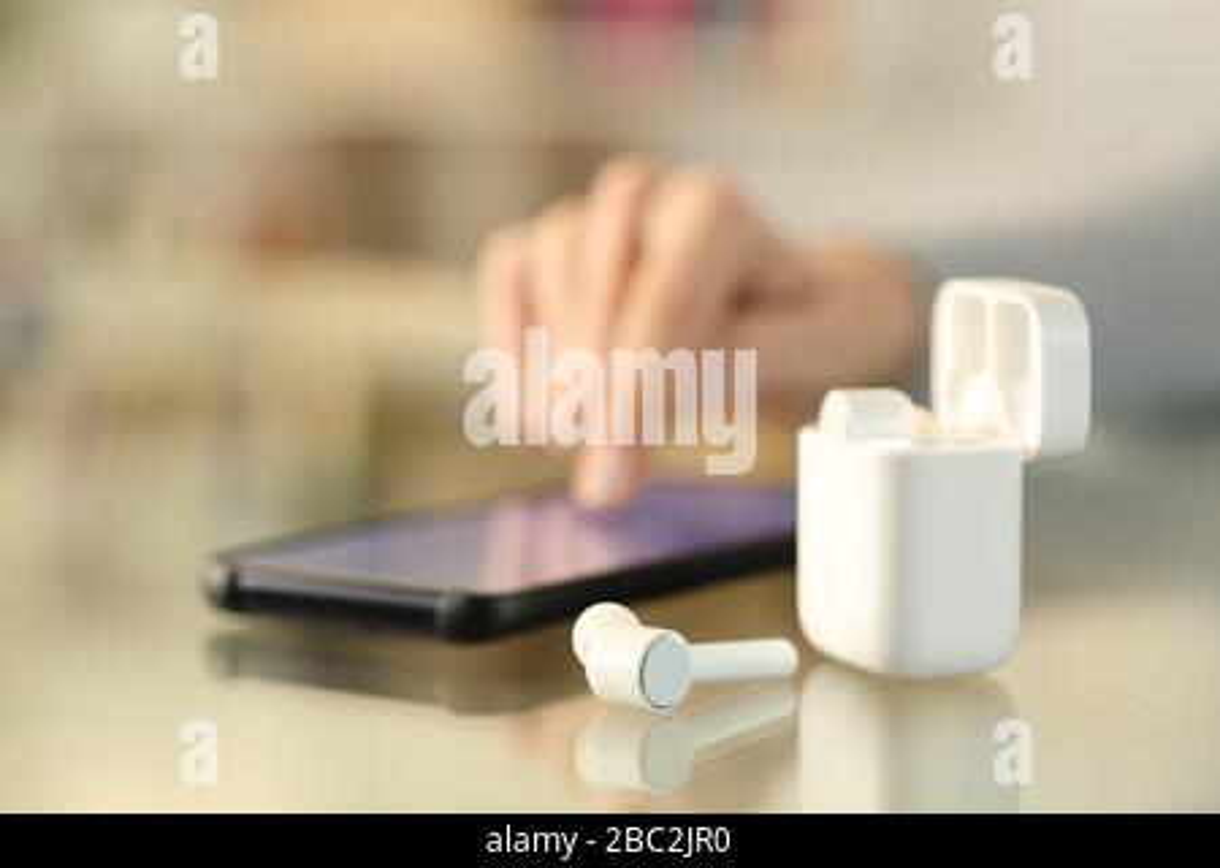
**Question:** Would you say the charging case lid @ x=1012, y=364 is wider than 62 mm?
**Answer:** No.

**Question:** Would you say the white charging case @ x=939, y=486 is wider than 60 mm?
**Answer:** No.

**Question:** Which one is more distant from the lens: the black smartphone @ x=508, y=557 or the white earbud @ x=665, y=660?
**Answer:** The black smartphone.

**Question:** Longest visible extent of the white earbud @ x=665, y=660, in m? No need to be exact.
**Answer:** 0.04 m.

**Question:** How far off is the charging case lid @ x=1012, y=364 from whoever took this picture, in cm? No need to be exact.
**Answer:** 55 cm.

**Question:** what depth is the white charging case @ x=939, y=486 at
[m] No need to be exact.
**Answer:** 0.51 m.

